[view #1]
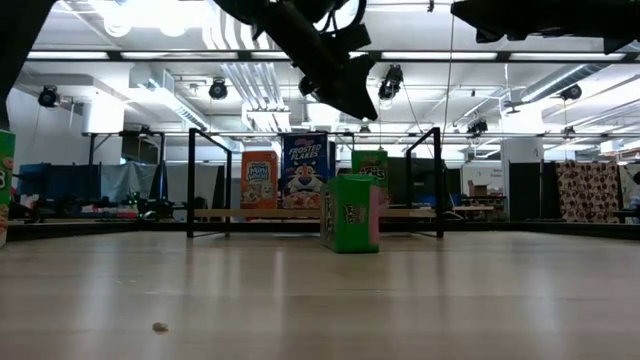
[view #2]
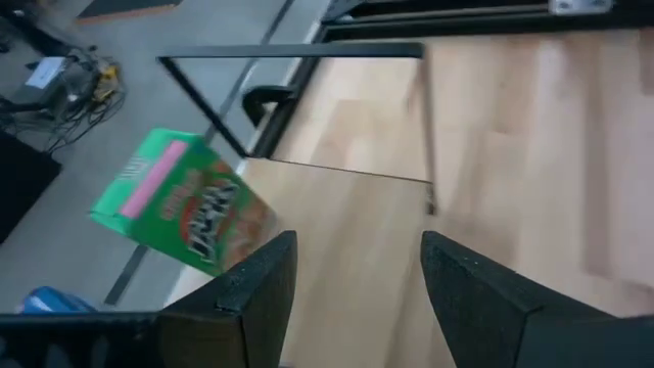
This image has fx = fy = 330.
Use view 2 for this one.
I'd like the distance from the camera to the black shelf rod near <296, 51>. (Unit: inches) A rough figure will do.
about 8 inches
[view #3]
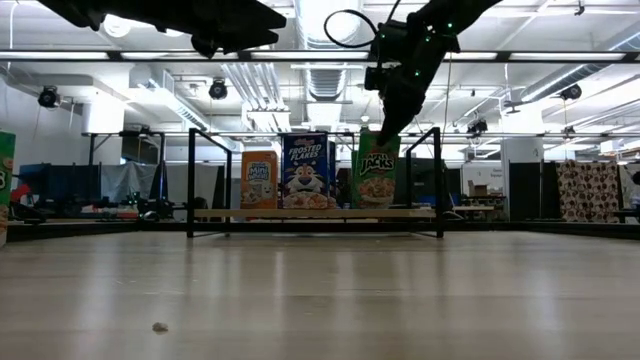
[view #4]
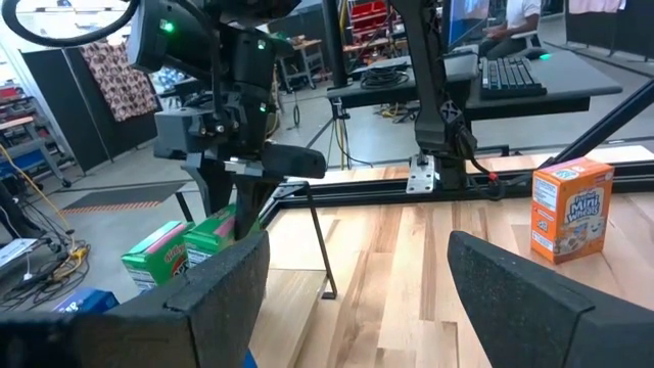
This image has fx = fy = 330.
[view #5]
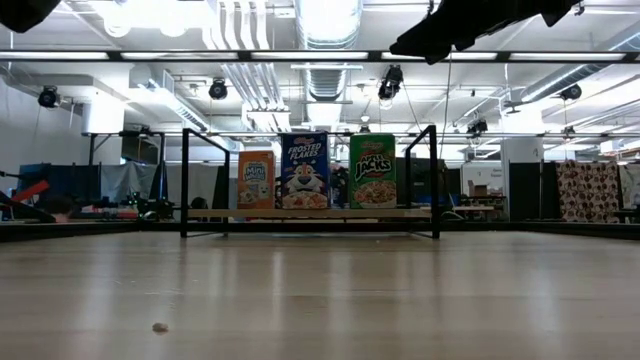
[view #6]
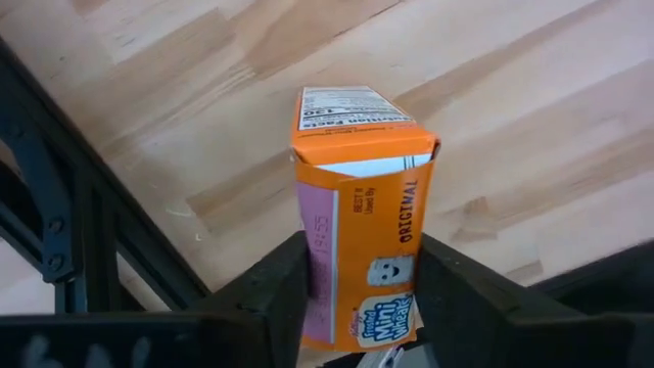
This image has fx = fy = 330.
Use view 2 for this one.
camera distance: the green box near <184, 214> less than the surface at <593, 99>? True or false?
true
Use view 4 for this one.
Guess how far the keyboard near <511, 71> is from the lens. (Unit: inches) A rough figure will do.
about 40 inches
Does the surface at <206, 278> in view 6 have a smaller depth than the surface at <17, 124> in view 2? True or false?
true
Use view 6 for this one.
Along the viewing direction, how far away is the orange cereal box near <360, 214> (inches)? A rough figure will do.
about 3 inches
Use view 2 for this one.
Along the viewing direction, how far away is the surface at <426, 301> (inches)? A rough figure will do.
about 11 inches
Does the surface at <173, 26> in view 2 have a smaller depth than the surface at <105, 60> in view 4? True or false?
true
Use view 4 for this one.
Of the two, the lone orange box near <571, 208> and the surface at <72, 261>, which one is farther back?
the surface at <72, 261>
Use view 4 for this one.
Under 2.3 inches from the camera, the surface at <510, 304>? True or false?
false
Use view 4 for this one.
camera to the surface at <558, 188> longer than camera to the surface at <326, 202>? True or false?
false
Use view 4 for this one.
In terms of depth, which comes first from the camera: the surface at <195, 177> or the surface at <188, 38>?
the surface at <188, 38>
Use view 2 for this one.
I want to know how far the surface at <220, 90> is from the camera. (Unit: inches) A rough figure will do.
about 79 inches
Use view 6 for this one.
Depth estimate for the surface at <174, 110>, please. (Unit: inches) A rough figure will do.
about 8 inches
